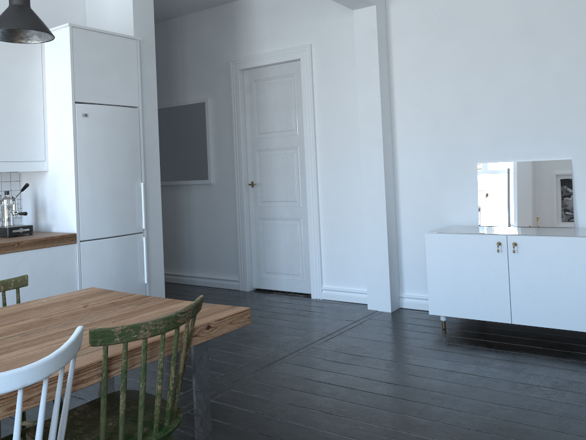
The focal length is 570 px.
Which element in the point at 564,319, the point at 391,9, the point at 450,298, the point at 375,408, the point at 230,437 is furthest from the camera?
the point at 391,9

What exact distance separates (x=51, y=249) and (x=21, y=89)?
3.85 feet

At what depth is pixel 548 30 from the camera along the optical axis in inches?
166

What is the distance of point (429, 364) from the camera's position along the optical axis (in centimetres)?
369

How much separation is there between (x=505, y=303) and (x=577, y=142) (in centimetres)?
131

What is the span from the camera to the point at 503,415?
2937 mm

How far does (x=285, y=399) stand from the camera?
128 inches

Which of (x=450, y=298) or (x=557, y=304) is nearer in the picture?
(x=557, y=304)

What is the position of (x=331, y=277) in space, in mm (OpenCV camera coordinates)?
(371, 543, 5547)

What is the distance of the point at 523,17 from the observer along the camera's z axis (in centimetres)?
429

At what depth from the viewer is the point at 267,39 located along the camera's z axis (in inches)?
225

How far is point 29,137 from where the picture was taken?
4.07m

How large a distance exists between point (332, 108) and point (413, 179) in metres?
1.05

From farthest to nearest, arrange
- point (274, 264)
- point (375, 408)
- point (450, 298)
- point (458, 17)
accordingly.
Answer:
point (274, 264) → point (458, 17) → point (450, 298) → point (375, 408)

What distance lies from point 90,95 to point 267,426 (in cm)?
263

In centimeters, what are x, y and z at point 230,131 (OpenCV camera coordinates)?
(-68, -96, 611)

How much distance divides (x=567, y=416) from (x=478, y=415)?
420 mm

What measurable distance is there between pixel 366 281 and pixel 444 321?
104 cm

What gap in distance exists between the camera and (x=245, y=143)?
6.04 metres

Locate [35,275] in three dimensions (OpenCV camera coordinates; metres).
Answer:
(-1.70, 0.36, 3.83)

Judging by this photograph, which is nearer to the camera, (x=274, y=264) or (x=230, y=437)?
(x=230, y=437)

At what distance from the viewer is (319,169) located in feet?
18.1

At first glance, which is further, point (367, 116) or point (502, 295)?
point (367, 116)
